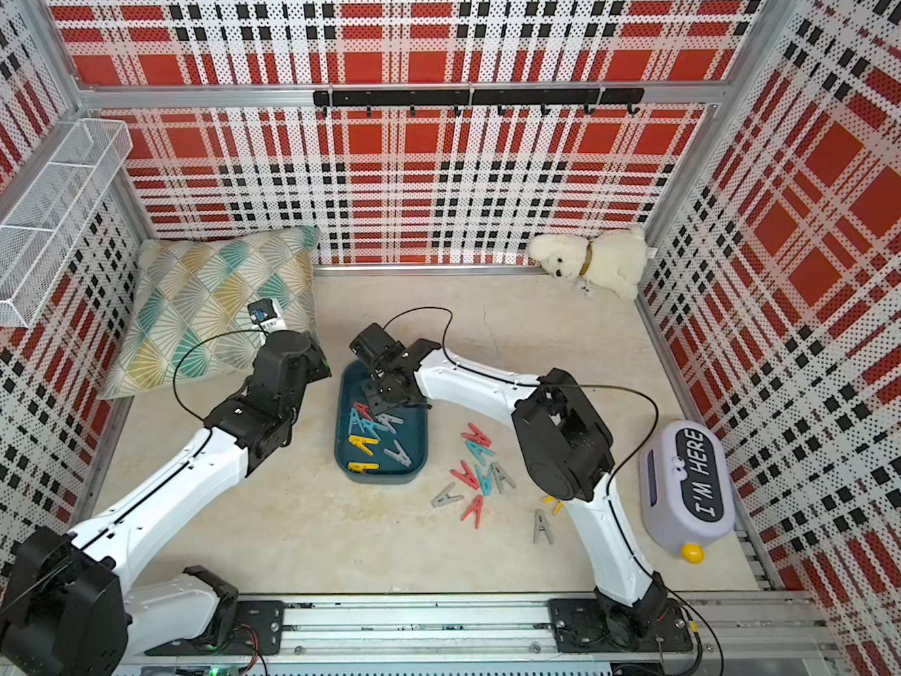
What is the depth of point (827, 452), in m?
0.751
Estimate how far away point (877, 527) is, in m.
0.672
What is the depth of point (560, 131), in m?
1.008
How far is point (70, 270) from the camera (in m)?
0.923
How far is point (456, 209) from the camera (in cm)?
117.8
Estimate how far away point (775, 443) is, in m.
0.845
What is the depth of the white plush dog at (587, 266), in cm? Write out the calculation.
Endpoints: (587, 236), (587, 296)
Real span ~ 14.3 cm
Span in the image = 296 - 236 = 60 px
Focal length ~ 500 px
Depth = focal length * real span / span in the image = 500 * 14.3 / 60 = 119.2 cm
